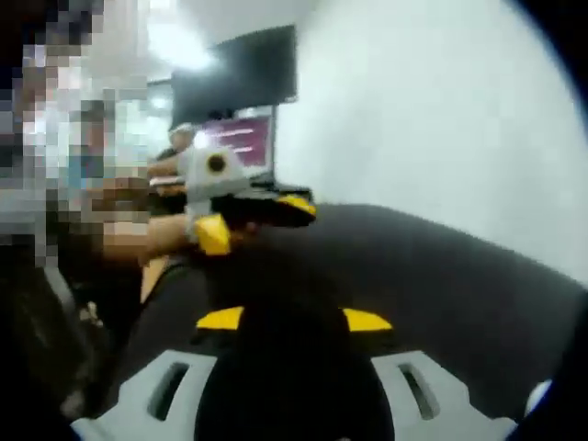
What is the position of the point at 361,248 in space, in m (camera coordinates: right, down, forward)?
(0.111, 0.045, 0.309)

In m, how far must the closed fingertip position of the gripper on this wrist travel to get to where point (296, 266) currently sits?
0.118

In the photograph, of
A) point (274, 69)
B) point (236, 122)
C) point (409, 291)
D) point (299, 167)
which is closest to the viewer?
point (409, 291)

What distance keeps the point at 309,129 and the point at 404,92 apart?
2.784 ft

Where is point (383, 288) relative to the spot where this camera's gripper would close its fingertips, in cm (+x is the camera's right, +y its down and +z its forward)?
(8.6, 1.9, 6.1)

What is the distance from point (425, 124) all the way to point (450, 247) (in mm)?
449

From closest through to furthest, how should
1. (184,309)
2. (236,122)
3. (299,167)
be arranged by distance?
(184,309)
(236,122)
(299,167)

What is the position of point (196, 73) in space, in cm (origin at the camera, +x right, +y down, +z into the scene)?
(-44.1, -66.6, 59.8)

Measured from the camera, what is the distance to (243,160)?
2.349 ft

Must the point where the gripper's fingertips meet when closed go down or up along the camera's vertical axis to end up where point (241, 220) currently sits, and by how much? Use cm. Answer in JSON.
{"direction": "up", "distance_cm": 5.6}

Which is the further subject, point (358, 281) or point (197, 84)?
point (197, 84)

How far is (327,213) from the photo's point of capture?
0.585 meters

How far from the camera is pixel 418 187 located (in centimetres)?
58.9

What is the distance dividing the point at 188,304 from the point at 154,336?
52mm

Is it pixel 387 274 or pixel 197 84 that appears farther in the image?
pixel 197 84

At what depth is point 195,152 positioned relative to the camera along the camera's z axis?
0.664ft

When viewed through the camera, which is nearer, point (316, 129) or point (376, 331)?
point (376, 331)

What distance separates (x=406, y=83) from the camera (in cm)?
50.3

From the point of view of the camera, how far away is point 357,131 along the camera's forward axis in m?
0.849

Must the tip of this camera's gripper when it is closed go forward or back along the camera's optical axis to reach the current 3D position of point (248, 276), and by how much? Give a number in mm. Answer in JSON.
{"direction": "forward", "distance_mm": 88}

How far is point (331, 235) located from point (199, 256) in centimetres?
24.1

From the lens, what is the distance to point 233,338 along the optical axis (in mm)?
71

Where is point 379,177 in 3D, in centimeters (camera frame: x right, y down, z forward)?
(37.0, -18.9, 77.4)

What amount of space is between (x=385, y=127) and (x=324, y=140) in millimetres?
514

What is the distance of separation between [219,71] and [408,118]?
77.0cm

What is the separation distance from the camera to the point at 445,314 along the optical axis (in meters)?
0.130

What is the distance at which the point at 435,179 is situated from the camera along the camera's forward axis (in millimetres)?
510
